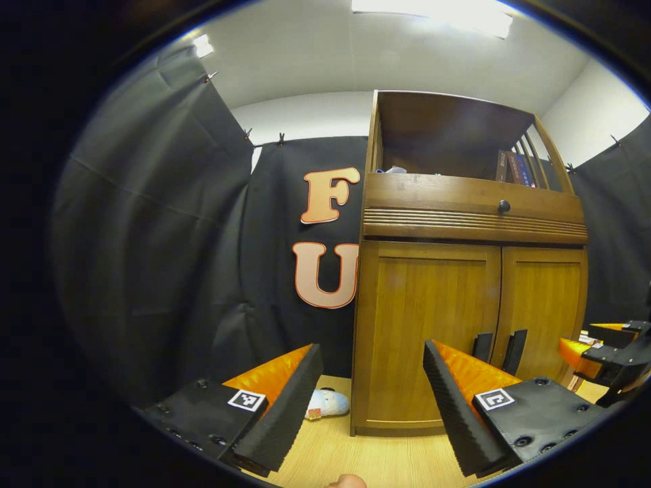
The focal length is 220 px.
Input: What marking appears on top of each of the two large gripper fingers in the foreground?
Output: Each finger bears a square black-and-white marker.
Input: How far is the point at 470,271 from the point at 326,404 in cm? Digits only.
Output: 60.2
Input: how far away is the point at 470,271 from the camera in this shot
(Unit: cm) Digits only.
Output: 34.8
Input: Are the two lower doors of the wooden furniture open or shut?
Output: They are shut.
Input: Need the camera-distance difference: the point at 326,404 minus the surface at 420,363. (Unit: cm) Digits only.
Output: 15.4
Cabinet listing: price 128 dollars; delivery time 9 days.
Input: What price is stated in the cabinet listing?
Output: 128 dollars
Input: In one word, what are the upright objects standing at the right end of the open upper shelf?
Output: Books
